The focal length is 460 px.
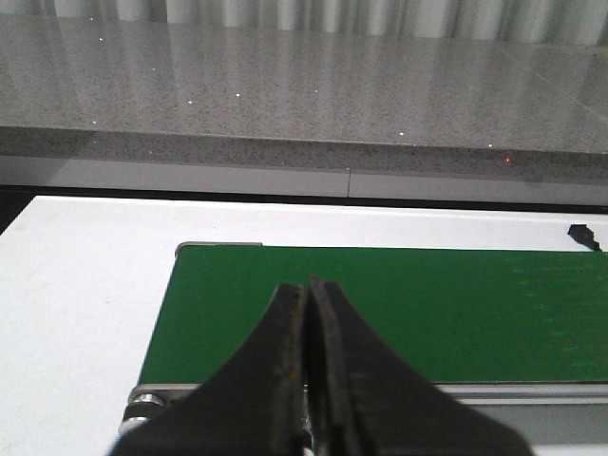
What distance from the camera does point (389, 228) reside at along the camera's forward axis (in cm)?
59.9

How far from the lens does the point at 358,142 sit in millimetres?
585

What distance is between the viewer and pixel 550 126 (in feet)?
2.147

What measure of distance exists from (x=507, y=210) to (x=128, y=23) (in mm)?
939

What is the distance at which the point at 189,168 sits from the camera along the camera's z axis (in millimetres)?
610

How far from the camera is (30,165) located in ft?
2.006

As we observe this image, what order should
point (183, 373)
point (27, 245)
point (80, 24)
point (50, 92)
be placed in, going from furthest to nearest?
1. point (80, 24)
2. point (50, 92)
3. point (27, 245)
4. point (183, 373)

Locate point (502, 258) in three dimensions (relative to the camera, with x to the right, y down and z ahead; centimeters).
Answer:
(18.8, 4.9, 44.6)

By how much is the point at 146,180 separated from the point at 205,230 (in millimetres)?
118

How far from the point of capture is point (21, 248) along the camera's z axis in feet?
1.739

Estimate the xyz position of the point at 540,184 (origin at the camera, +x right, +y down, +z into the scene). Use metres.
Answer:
(0.316, -0.030, 0.630)

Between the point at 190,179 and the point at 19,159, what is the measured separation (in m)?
0.218

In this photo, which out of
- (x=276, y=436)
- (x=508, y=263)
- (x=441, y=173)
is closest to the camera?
(x=276, y=436)

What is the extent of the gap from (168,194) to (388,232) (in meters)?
0.298

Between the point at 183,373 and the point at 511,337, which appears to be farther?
the point at 511,337

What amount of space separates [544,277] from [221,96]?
19.73 inches

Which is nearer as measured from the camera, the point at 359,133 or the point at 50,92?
the point at 359,133

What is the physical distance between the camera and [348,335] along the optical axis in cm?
9.0

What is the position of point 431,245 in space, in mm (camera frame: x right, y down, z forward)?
(155, 47, 571)

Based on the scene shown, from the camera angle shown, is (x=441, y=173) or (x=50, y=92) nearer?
(x=441, y=173)

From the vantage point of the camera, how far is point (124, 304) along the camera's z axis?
46.6cm

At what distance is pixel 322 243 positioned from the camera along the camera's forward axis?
56.4cm

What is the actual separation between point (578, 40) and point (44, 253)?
4.017 feet
